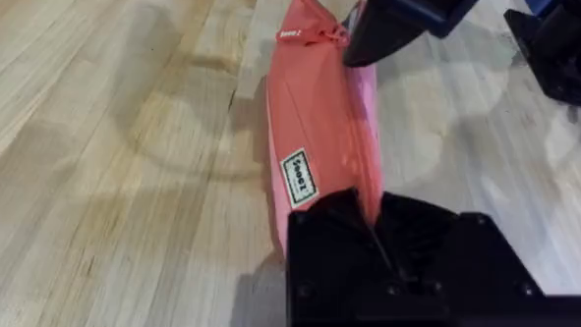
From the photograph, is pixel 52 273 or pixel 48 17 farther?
pixel 48 17

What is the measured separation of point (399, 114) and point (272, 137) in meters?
0.17

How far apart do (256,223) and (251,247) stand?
0.02m

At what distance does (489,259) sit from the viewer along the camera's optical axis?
0.380 feet

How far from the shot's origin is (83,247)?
0.700 feet

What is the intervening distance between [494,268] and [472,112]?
334mm

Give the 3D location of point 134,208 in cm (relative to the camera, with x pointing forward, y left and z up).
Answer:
(23.7, 10.5, -3.0)

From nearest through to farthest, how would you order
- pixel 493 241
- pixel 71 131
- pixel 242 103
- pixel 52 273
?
pixel 493 241
pixel 52 273
pixel 71 131
pixel 242 103

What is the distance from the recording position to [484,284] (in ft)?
0.34

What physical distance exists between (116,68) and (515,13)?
0.60m

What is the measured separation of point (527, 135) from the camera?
40.5cm

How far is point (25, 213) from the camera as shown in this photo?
21.6 cm

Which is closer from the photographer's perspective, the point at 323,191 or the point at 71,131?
the point at 323,191

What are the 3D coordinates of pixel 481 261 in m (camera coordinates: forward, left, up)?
(0.115, -0.060, -0.031)

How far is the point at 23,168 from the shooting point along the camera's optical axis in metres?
0.23

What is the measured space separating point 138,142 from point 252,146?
8.8cm

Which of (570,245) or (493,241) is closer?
(493,241)

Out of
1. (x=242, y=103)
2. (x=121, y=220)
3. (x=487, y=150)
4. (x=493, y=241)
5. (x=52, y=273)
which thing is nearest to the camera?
(x=493, y=241)

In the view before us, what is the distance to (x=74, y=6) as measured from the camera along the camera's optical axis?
0.34 m

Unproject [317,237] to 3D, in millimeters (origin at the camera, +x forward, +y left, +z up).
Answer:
(136, -10, -28)

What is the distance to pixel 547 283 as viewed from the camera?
0.29 meters

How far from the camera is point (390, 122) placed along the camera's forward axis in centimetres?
35.8

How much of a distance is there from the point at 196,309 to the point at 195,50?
241 mm
